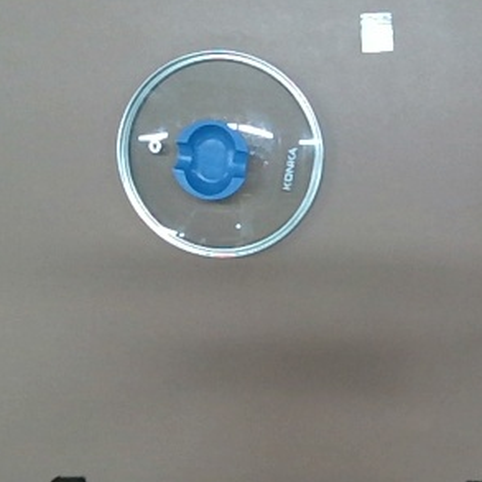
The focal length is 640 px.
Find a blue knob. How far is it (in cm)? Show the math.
Pixel: (209, 170)
Endpoints: (206, 200), (215, 120)
Apparent size = sqrt((215 - 206)^2 + (200 - 120)^2) = 81 px
Real size ≈ 6.1 cm
Distance = focal length * real size / apparent size = 640 * 6.1 / 81 = 48.2 cm
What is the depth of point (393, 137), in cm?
53.7
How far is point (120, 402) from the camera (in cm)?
58.1
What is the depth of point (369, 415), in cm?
58.3
